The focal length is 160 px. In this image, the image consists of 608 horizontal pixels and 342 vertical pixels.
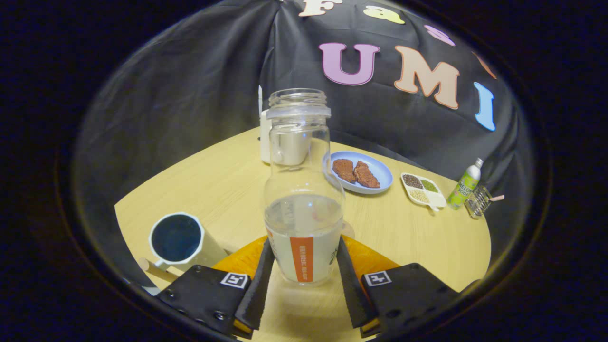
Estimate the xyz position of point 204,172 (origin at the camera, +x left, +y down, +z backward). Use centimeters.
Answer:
(32.5, -1.8, -41.3)

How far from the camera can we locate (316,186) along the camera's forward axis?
0.093m

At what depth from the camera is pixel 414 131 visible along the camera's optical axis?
58.6 centimetres

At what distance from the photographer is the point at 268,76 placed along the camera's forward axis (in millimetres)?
748

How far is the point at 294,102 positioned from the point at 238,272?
0.423 ft

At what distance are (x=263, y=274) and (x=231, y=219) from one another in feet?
0.766

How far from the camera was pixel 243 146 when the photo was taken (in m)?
0.560

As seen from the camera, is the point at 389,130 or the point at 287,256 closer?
the point at 287,256

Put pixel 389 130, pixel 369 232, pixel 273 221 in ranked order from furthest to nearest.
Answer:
pixel 389 130 → pixel 369 232 → pixel 273 221

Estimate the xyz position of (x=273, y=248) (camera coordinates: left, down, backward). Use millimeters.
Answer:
(27, 65, -110)

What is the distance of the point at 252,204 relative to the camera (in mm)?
320

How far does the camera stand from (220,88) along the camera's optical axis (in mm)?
559

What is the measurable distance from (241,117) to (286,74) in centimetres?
40.3

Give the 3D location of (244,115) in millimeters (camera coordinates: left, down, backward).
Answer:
(366, -415, -790)

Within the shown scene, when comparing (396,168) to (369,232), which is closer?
(369,232)

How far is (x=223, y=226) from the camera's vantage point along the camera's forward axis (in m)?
0.259

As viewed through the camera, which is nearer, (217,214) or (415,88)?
(217,214)

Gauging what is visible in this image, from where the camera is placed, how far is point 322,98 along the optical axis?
8.6 centimetres

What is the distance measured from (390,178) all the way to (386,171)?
4.3 centimetres

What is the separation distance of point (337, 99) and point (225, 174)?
672mm

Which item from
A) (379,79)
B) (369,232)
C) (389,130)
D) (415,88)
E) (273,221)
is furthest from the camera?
(389,130)

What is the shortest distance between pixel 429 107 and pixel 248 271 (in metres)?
0.834

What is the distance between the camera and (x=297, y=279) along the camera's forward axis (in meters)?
0.117
